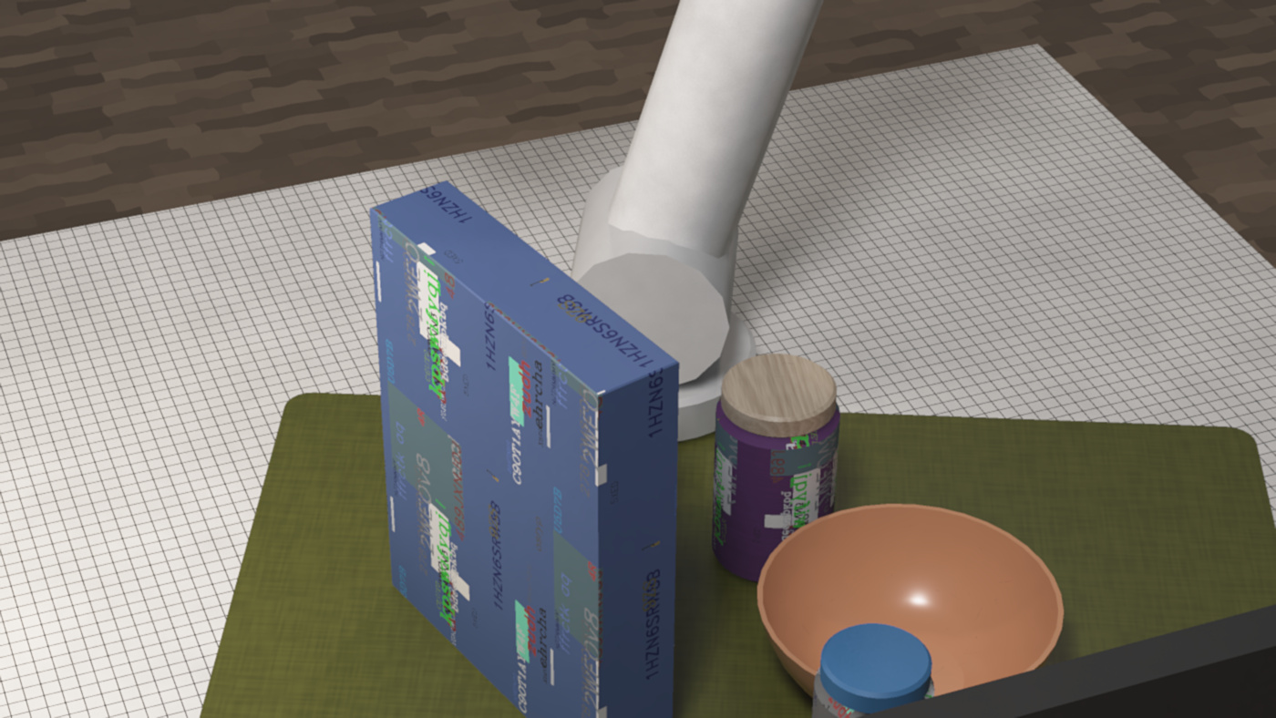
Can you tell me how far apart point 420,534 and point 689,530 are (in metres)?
0.191

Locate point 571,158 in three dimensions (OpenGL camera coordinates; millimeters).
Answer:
(-50, 153, -2013)

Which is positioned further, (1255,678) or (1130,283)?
(1130,283)

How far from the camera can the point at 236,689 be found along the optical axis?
1527 millimetres

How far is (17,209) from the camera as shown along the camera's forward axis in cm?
356.6

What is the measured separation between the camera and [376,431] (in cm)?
172.9

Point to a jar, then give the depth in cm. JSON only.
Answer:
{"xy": [771, 456], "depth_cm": 154.2}

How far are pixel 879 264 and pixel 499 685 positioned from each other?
0.517m

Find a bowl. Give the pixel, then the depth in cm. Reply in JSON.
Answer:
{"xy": [914, 589], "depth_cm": 157.4}

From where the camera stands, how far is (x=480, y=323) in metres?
1.384

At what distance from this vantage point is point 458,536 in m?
1.499

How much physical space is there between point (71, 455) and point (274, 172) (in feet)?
6.468

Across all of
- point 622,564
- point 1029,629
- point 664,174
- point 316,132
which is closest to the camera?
point 622,564

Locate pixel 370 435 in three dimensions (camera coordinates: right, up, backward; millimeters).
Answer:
(-174, -50, -1726)

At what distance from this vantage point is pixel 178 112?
3.779 meters

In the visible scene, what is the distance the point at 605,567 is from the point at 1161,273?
0.668 meters

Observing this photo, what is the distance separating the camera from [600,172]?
1996mm

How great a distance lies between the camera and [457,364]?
1.424m

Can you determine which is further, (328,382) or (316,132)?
(316,132)
